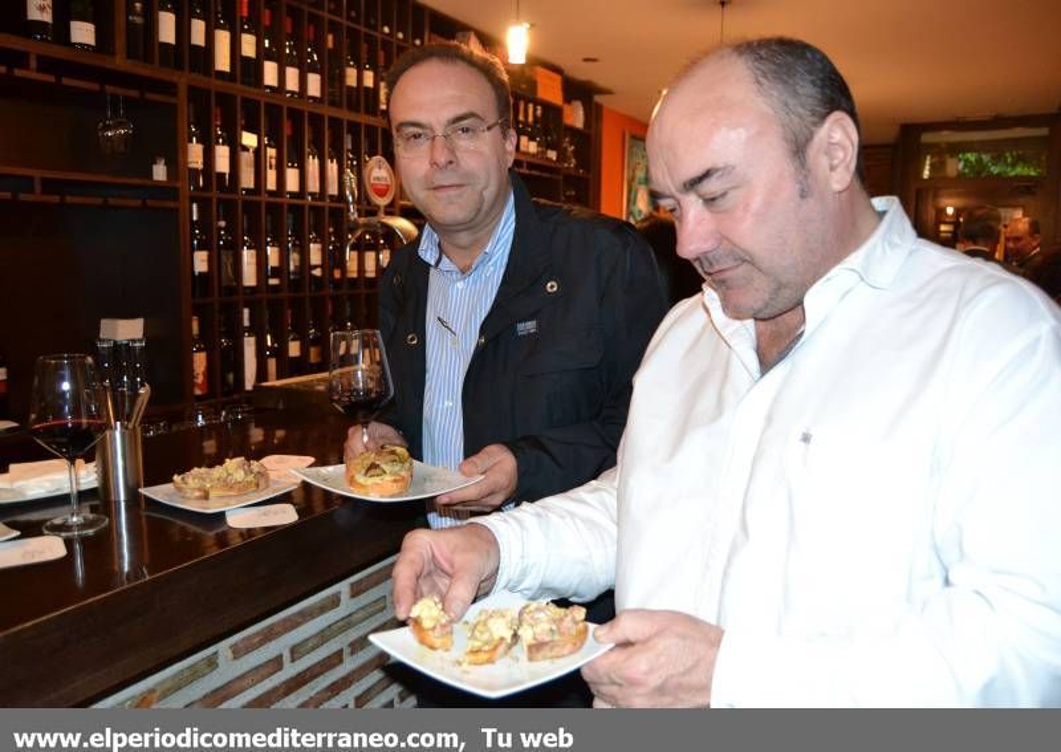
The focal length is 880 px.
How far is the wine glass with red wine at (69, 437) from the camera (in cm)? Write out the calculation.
Edges: (68, 353), (67, 537)
Actual size ≈ 32.0 cm
Apparent size = √((68 − 67)² + (537 − 353)²) = 184 px
Depth = focal length × actual size / apparent size = 880 × 32.0 / 184 = 153.0 cm
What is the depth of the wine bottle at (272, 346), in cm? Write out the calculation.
Edges: (267, 318), (267, 381)
Actual size ≈ 36.4 cm
Apparent size = 381 − 318 = 63 px
Depth = focal length × actual size / apparent size = 880 × 36.4 / 63 = 508.4 cm
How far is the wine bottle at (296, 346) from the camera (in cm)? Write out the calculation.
Edges: (291, 309), (295, 375)
Actual size ≈ 39.0 cm
Apparent size = √((295 − 291)² + (375 − 309)²) = 66 px
Depth = focal length × actual size / apparent size = 880 × 39.0 / 66 = 520.0 cm
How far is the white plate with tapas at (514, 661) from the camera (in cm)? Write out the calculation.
Edges: (369, 635), (608, 648)
Actual size ≈ 29.6 cm
Apparent size = √((608 − 369)² + (648 − 635)²) = 239 px
Depth = focal length × actual size / apparent size = 880 × 29.6 / 239 = 109.0 cm
